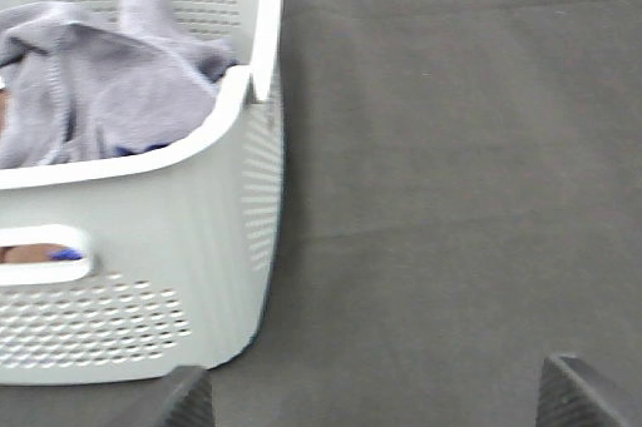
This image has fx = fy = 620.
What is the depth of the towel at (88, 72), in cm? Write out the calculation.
Actual span ≈ 17.1 cm
Edge pixels: (6, 88), (229, 47)
Span in pixels = sqrt((229 - 6)^2 + (88 - 47)^2) = 227 px
Depth = focal length * actual span / span in pixels = 620 * 17.1 / 227 = 46.7 cm
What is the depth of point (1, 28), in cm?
45.2
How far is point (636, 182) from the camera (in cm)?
52.3
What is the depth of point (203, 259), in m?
0.312
